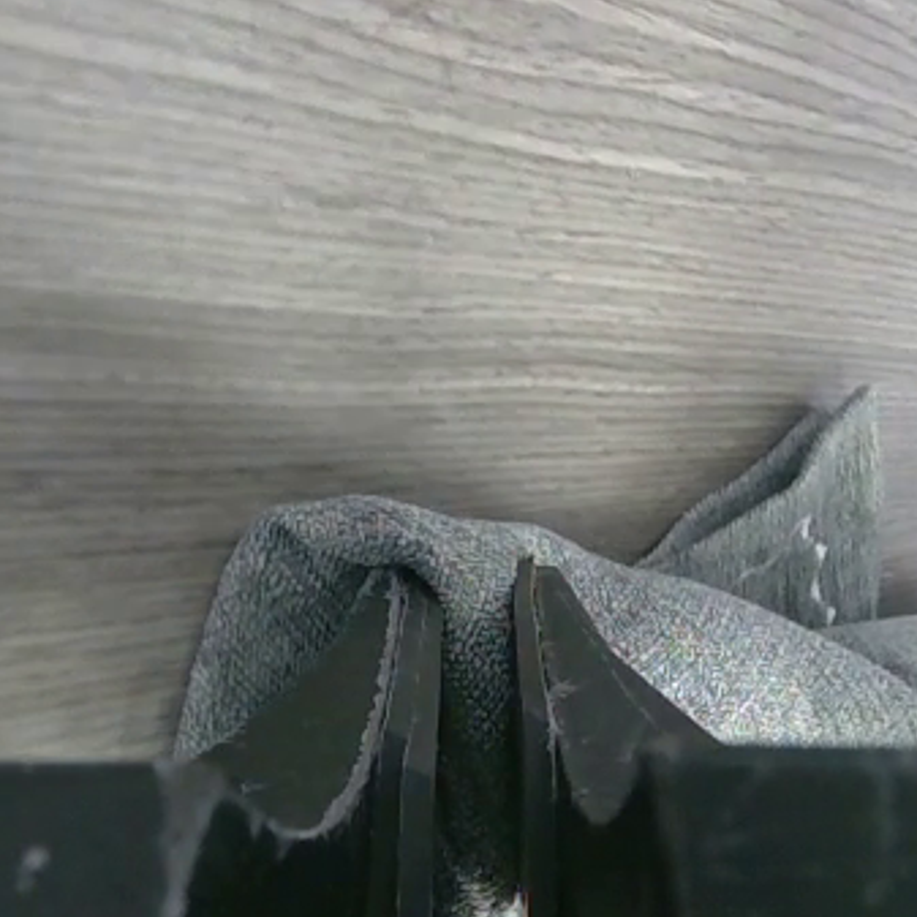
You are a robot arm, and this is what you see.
Left or right: which way must the jaws travel to line up with the cloth at (x=746, y=616)?
=> right
Along the gripper's pointing direction, how far is the fingertip plane from the cloth at (x=746, y=616) (centimetres)?
=> 1.7 centimeters
